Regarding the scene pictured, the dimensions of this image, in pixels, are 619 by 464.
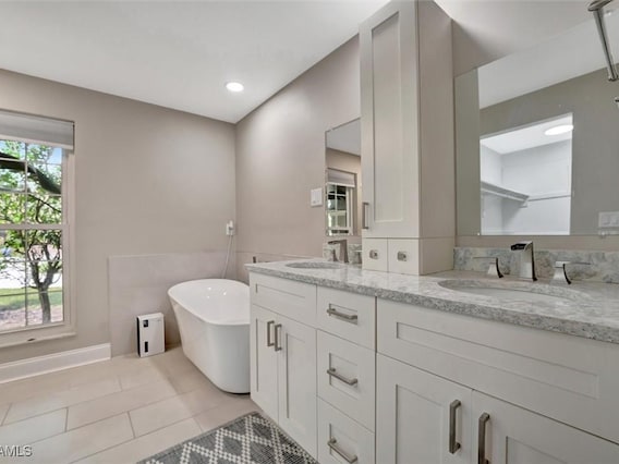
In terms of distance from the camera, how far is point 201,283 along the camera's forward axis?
9.86 feet

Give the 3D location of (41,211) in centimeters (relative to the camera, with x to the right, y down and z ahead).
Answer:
(-231, -18, 247)

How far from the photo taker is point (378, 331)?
102 centimetres

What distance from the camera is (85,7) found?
5.52 ft

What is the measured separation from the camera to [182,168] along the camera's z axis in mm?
3119

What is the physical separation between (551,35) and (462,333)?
1.27 m

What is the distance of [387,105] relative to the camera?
1459mm

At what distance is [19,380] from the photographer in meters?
2.27

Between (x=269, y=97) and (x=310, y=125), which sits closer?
(x=310, y=125)

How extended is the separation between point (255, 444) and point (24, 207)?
264 centimetres

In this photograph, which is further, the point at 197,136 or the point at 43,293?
the point at 197,136

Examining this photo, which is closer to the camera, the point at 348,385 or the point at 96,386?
the point at 348,385

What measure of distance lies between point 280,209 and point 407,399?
2.00 m

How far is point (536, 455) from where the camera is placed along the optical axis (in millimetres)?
686

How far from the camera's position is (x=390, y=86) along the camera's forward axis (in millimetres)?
1436

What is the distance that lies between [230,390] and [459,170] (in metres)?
2.01

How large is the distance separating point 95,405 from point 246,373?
3.32 ft

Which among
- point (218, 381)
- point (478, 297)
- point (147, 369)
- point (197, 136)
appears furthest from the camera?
point (197, 136)

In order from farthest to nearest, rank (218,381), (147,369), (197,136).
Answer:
(197,136) > (147,369) > (218,381)

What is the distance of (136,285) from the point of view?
282cm

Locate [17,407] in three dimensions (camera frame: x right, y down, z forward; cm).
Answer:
(-194, 117, 190)

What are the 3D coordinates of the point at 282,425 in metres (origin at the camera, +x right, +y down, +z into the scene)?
(-0.14, 0.99, 1.48)

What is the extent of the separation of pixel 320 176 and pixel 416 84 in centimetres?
104
